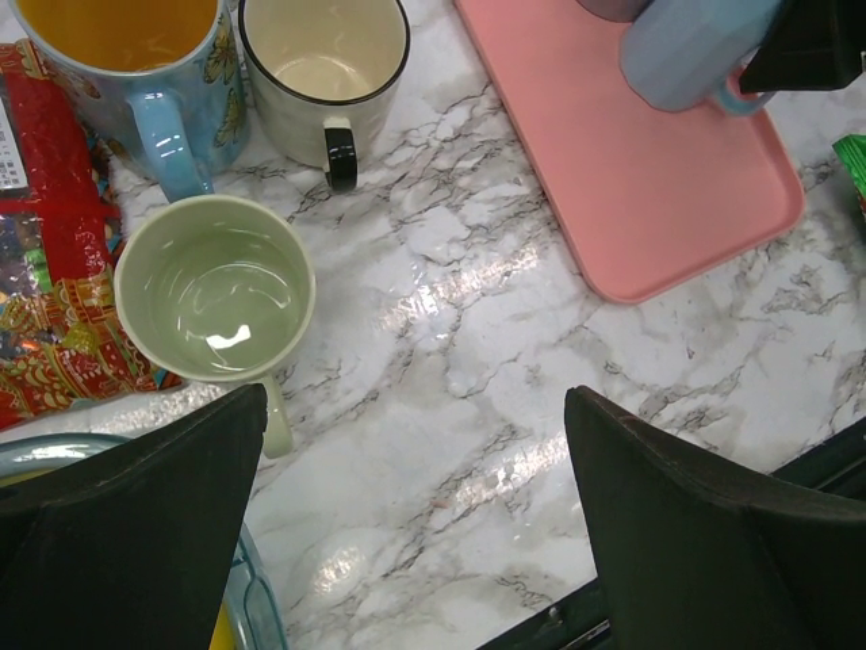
Query: If this photo were flipped horizontally, would the handle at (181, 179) appear on the right or left side of the gripper?
Result: Right
Query: Nudging the pale green mug sideways with fingers on its left side in the camera's view: toward the gripper or away from the gripper?
Result: Toward the gripper
Query: A curtain is lowered over the photo from its top edge. Which of the pale green mug or the blue cup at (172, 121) gets covered first?
Result: The blue cup
